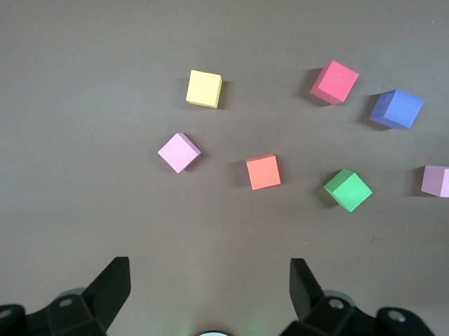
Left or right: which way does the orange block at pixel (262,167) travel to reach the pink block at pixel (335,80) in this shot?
right
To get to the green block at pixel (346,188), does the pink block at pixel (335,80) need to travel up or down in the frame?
down
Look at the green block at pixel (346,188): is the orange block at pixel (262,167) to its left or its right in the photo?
left
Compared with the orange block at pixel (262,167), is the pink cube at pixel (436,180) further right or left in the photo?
right
